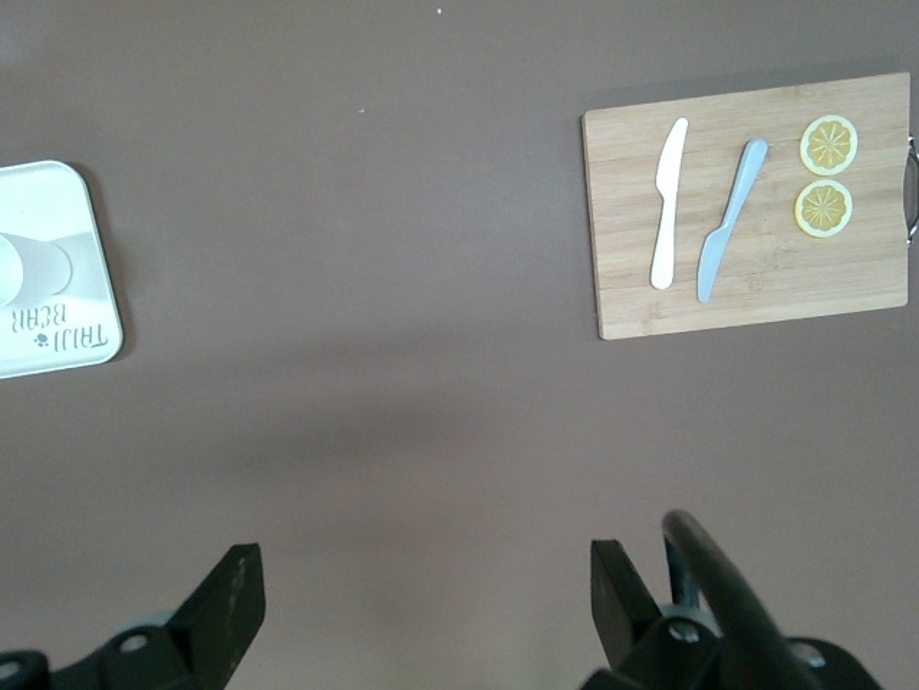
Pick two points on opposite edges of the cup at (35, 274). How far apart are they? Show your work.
Physical size ≈ 6.3 cm
Opposite edges: (35, 240), (35, 302)
Size in pixels = 302 - 240 = 62 px
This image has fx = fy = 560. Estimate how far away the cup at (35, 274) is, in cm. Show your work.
Depth = focal length · physical size / size in pixels = 560 · 6.3 / 62 = 56.9 cm
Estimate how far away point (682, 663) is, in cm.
9.5
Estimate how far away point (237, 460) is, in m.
0.640
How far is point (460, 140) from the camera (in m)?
0.584
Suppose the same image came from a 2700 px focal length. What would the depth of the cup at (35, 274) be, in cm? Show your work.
Depth = focal length · physical size / size in pixels = 2700 · 6.3 / 62 = 274.4 cm
